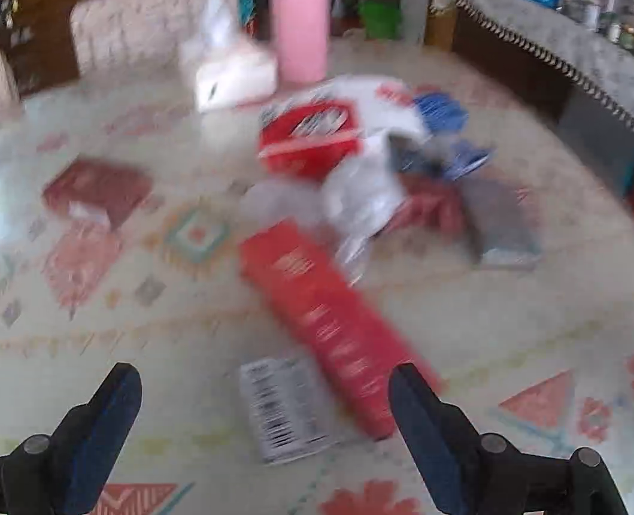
Input: What's the camera's distance to the long red box located at 322,325, in centimeters? Format: JSON
Output: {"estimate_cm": 18.4}
Input: how far is the long red box located at 322,325 from the white tissue pack located at 229,70 in real life
(in centimeters) Format: JSON
Output: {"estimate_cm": 30.3}
Input: How far is the white barcode label located at 286,409 located from the point at 519,109, in centimeters? Format: JSON
Output: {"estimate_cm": 52.2}
Input: Is the pink tumbler located at 301,29 or is the grey packet located at 501,223 the farther one from the camera? Format: JSON
Output: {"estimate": "pink tumbler"}
